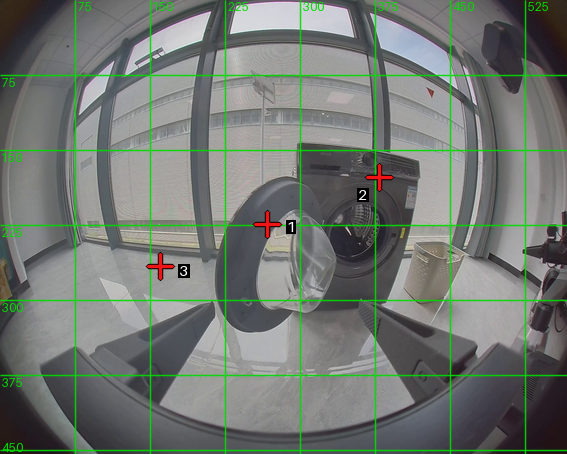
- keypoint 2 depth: 55.7 centimeters
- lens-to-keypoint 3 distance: 112.6 centimeters
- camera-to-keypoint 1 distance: 31.4 centimeters
